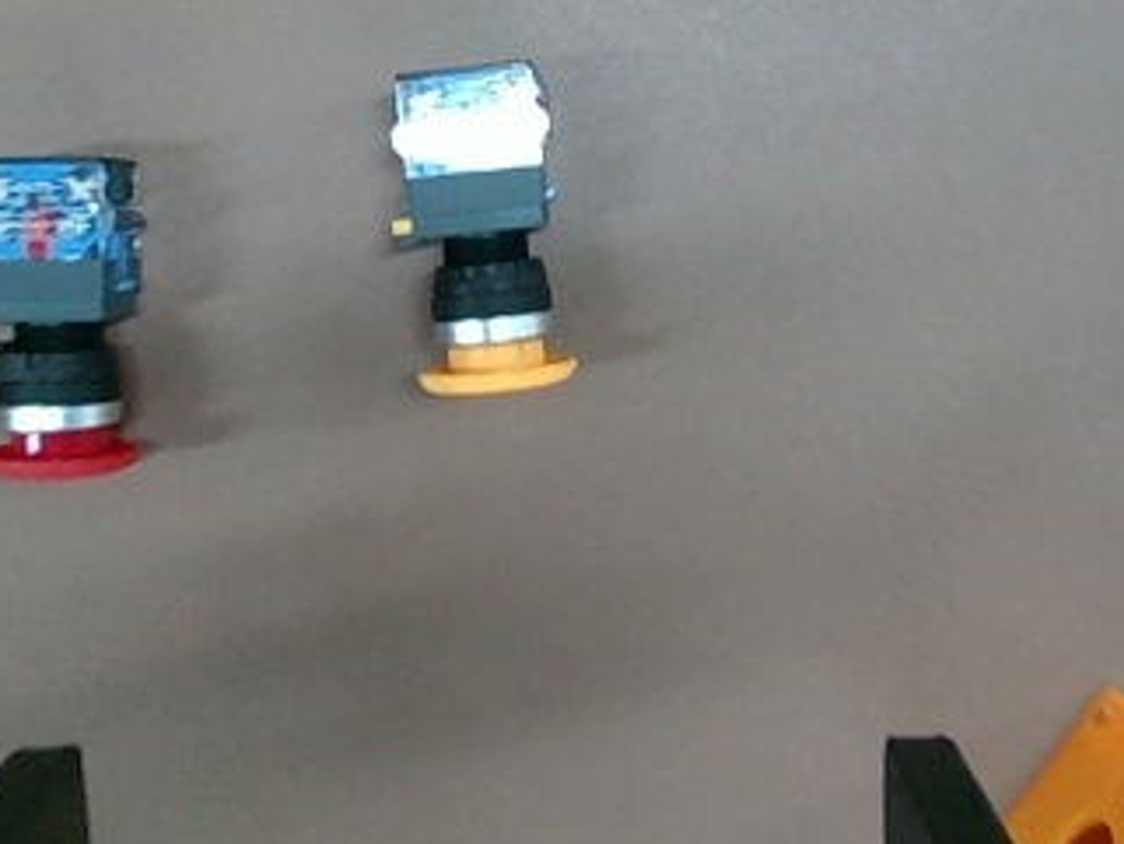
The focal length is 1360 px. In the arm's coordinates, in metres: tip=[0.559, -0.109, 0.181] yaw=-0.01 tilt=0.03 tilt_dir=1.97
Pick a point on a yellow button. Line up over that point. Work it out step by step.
Yellow button: pixel (484, 250)
Where the gripper would land: (535, 438)
Gap right in the image ≈ -0.010 m
Gap up in the image ≈ 0.050 m
Image right, in the arm's axes = (cos(yaw), sin(yaw)) = (cos(-0.01), sin(-0.01)) = (1.000, -0.010)
Image up, in the arm's axes = (-sin(yaw), cos(yaw)) = (0.010, 1.000)
Move = gap right × image right + gap up × image up = -0.010 × (1.000, -0.010) + 0.050 × (0.010, 1.000) = (-0.009, 0.050) m
New position = tip + move = (0.559, -0.109) + (-0.009, 0.050) = (0.550, -0.059) m
Length of the move = √((-0.009)² + 0.050²) = 0.051 m
Lined up before the move (within 0.02 m)? 0.051 ≥ 0.02, so no
